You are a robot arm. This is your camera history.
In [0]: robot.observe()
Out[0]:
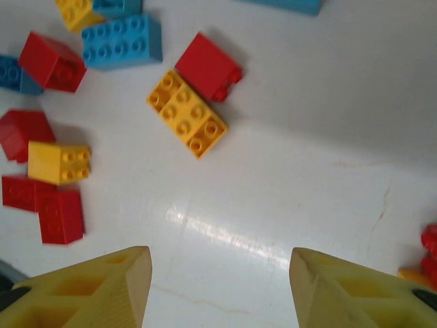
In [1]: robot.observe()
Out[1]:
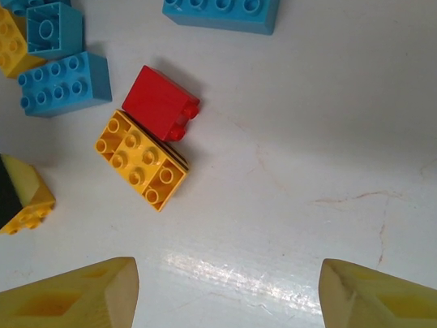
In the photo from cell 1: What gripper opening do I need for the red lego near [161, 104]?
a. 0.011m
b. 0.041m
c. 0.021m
b. 0.041m

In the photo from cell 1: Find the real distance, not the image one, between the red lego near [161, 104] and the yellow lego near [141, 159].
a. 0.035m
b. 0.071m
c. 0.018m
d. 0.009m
a. 0.035m

